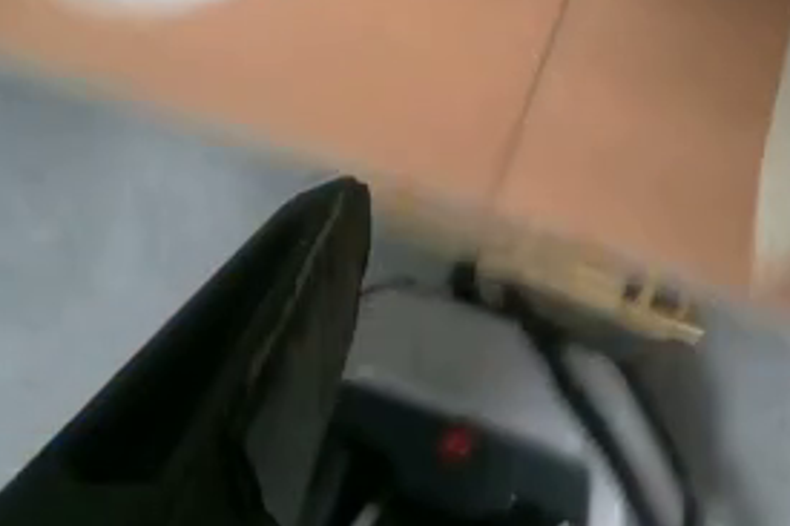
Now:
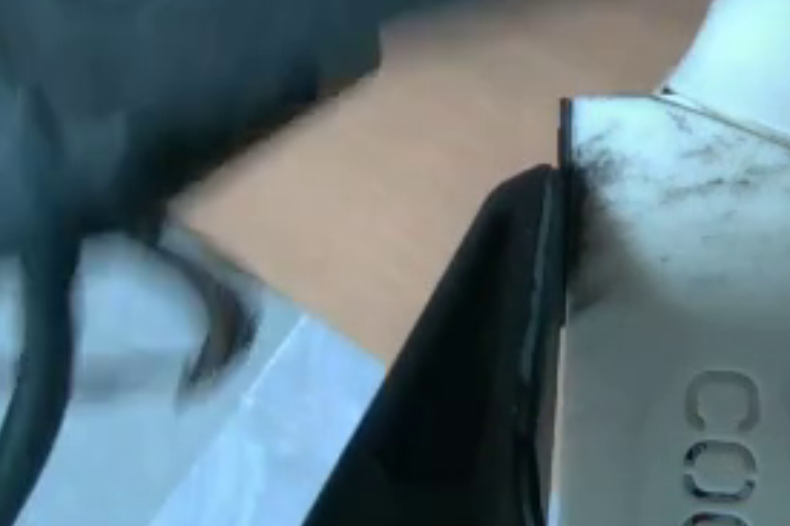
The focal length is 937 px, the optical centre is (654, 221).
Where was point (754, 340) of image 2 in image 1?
out of view
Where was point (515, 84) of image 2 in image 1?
out of view
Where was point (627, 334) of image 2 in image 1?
out of view
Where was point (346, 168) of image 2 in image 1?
out of view
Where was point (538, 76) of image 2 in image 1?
out of view
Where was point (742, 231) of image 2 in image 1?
out of view
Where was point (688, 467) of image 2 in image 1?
out of view
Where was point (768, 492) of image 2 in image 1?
out of view
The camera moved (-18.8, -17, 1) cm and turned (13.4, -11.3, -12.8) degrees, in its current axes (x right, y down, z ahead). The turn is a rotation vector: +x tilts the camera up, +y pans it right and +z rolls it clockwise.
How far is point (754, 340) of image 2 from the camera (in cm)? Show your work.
Match in image 1: out of view, so can't triangulate
Estimated depth ≈ 13.2 cm
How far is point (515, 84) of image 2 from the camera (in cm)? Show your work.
Match in image 1: out of view, so can't triangulate
Estimated depth ≈ 53.8 cm
